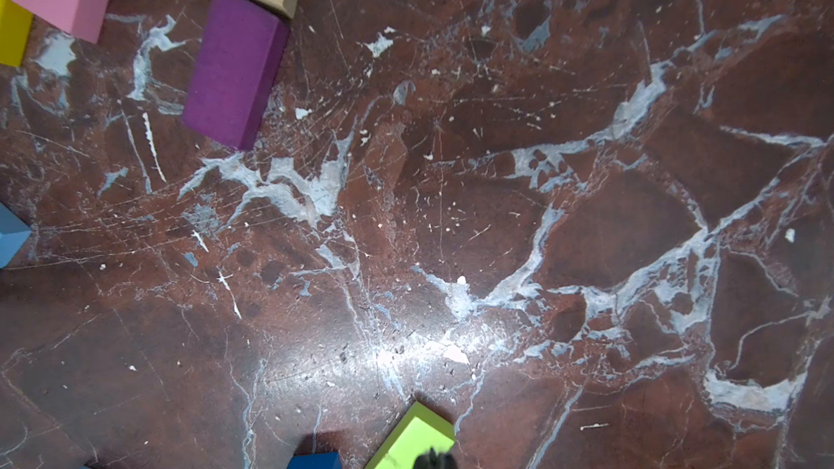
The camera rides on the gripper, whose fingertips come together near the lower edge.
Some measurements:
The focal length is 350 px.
From the wrist camera, does the purple brick @ [246, 36] show up left or right of the gripper? Answer: left
Are my fingertips within 21 cm of the lime brick @ [420, 432]? Answer: yes
How far must I push the gripper forward so the fingertips line up with the purple brick @ [246, 36]? Answer: about 12.5 cm
In the wrist cam view, is the purple brick @ [246, 36] up or down from where the gripper points, and by how much? Answer: 10.3 cm up
